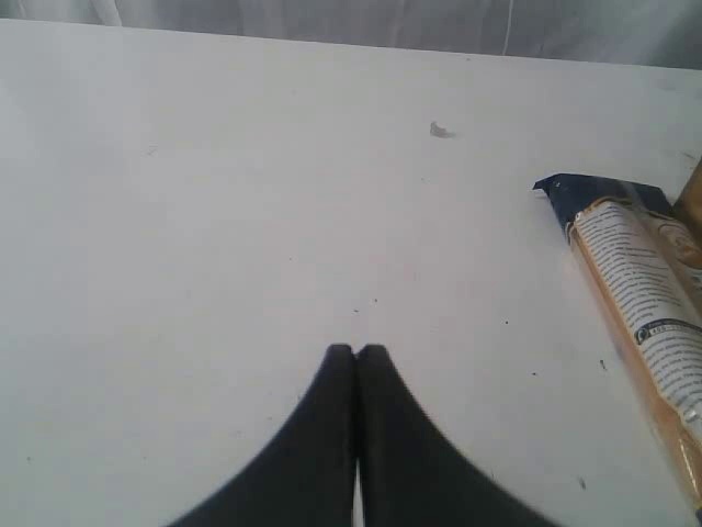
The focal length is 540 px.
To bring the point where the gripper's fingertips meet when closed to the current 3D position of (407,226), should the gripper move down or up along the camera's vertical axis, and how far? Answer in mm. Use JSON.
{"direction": "up", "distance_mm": 41}

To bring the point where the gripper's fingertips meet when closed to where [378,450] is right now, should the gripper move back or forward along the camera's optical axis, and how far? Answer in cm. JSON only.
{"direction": "back", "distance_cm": 4.3}

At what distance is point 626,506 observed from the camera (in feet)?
0.722

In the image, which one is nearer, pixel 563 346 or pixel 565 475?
pixel 565 475

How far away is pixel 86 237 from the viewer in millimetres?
344

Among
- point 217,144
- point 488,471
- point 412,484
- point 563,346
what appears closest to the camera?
point 412,484

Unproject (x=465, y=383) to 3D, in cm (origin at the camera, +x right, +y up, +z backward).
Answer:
(5.7, -7.0, -26.5)

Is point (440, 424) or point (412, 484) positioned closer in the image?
point (412, 484)

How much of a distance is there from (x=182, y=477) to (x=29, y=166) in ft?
0.963

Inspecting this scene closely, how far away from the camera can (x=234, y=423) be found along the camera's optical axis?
243 mm

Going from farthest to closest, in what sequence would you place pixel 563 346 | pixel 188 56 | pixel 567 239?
pixel 188 56
pixel 567 239
pixel 563 346

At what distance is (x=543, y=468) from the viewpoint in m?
0.232

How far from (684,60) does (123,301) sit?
71.5 cm

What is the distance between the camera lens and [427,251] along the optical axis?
348 millimetres

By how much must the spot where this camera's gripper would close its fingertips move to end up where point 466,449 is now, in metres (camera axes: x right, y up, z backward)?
(0.050, -0.060, -0.117)

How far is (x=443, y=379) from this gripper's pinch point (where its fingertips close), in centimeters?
15.9

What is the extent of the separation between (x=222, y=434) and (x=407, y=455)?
0.184m

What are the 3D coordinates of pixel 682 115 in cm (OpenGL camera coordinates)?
(33.1, 12.3, -54.1)

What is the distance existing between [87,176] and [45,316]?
143 mm

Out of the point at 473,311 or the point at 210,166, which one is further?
the point at 210,166

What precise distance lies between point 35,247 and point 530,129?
1.343 ft

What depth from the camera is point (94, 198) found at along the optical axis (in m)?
0.377

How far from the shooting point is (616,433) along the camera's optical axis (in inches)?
9.76

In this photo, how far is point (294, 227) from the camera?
361 millimetres

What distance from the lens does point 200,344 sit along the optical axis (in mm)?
279

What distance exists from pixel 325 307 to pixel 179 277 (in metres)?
0.089

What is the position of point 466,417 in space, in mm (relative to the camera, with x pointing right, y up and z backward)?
(54, -82, -250)
